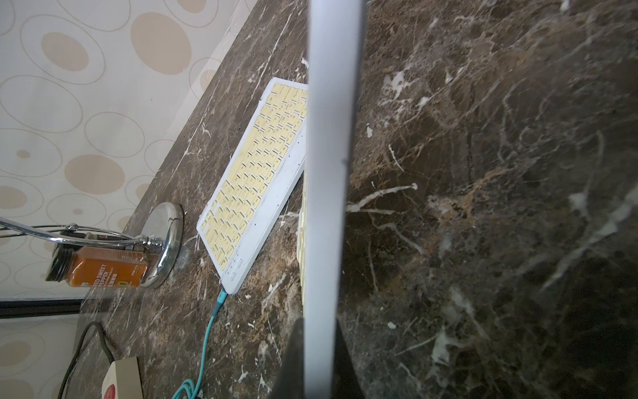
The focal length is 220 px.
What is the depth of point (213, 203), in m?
0.337
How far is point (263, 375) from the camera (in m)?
0.204
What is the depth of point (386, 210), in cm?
17.5
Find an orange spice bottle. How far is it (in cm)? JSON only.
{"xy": [89, 266], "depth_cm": 31.7}
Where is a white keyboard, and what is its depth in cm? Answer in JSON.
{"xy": [238, 218], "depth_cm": 28.6}
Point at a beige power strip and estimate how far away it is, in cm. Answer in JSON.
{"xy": [120, 384], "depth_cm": 31.7}
